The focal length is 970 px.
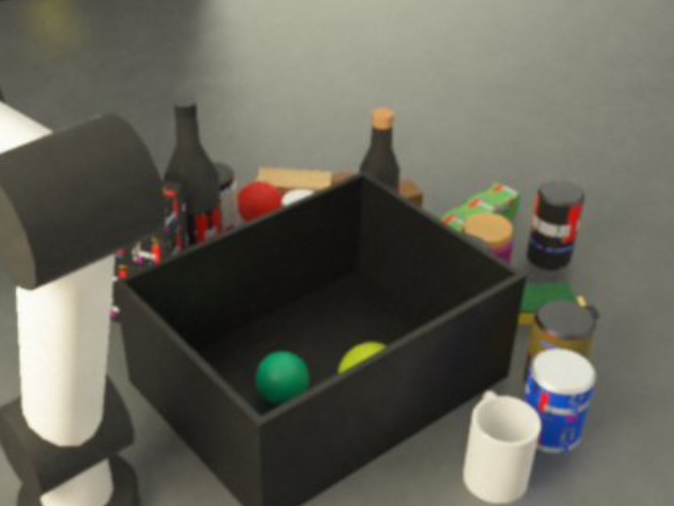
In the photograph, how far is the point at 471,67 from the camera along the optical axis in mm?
2005

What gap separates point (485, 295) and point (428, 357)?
102 millimetres

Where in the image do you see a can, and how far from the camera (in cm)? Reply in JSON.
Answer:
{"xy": [555, 225], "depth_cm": 141.8}

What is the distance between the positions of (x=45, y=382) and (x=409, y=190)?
0.817 meters

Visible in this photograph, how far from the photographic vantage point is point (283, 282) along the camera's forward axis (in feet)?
4.453

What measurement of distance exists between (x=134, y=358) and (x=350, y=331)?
1.011 feet

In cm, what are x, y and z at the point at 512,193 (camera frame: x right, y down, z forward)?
(27.8, -9.4, 156.6)

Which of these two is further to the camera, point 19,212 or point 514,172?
point 514,172

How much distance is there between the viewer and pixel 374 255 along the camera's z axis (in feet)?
4.625

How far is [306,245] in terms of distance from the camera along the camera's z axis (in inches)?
53.17

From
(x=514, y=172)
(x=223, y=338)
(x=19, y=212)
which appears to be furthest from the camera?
(x=514, y=172)

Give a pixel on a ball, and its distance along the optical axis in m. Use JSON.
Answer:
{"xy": [282, 377], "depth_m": 1.189}

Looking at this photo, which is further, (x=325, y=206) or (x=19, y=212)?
(x=325, y=206)

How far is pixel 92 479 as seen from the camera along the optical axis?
40.13 inches

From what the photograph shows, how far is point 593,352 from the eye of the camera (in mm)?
1329

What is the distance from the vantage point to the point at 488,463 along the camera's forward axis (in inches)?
42.82

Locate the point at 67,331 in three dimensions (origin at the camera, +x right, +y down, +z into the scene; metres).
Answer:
(-0.227, 0.066, 0.801)

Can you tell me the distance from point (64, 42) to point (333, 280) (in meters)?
1.011

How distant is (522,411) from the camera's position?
111.7 centimetres
